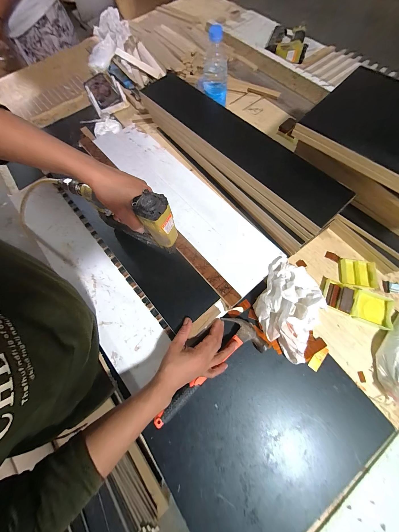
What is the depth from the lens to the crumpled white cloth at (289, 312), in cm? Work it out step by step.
Edge pixels: (279, 259), (303, 363)
Actual size across the view ~ 21.7 cm
Size in pixels = sqrt((303 - 279)**2 + (363 - 259)**2) = 107 px
Focal length ~ 190 px
Distance = focal length * actual size / size in pixels = 190 * 21.7 / 107 = 38.5 cm
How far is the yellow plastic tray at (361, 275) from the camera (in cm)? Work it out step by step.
Edge pixels: (338, 271), (377, 275)
Actual size across the view ~ 8.7 cm
Size in pixels = sqrt((377 - 338)**2 + (275 - 271)**2) = 39 px
Distance = focal length * actual size / size in pixels = 190 * 8.7 / 39 = 42.4 cm
